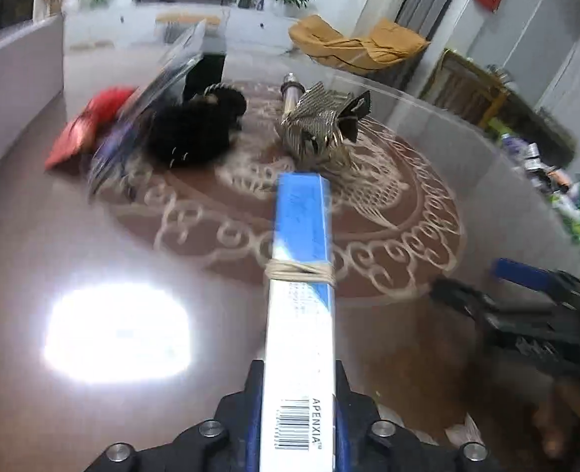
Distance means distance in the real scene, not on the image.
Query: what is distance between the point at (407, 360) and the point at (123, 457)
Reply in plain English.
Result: Straight-line distance, the point at (407, 360) to the point at (123, 457): 136 millimeters.
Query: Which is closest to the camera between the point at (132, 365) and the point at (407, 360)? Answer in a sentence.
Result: From the camera's viewpoint, the closer of the point at (132, 365) and the point at (407, 360) is the point at (132, 365).
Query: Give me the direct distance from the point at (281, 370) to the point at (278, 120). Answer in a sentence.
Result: The 3D distance between the point at (281, 370) and the point at (278, 120) comes to 245 millimeters.
